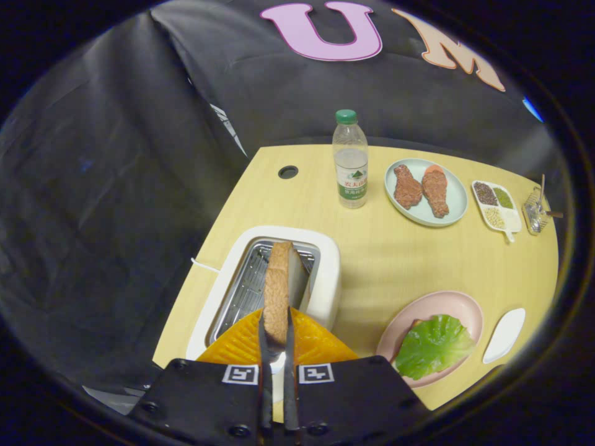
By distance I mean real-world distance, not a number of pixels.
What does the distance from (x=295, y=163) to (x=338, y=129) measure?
30.4 centimetres

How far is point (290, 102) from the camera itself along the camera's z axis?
53.0 cm

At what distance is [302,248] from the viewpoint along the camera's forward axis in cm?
20.0

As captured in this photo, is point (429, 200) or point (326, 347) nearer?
point (326, 347)

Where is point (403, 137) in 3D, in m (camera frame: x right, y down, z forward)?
(0.354, -0.325, 0.549)

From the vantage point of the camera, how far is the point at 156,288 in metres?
0.501

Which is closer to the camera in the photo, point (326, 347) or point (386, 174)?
point (326, 347)

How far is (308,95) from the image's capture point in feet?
1.635

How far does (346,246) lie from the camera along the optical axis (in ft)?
1.218

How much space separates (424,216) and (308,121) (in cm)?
47.9

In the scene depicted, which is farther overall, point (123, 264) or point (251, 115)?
point (251, 115)

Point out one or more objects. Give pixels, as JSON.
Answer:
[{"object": "pink plate", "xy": [457, 304]}, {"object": "small metal rack", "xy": [535, 210]}, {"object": "pale green plate", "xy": [453, 205]}, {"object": "small white tray", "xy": [503, 334]}, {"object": "green lettuce leaf", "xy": [432, 344]}, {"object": "water bottle", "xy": [351, 160]}]

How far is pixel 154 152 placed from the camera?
0.425 m

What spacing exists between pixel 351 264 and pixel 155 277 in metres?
0.568

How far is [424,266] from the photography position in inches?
12.14

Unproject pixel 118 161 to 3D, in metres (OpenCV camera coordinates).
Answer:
(-0.444, -0.188, 0.340)

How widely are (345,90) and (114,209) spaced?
29.10 inches

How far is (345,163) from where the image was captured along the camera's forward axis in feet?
1.044
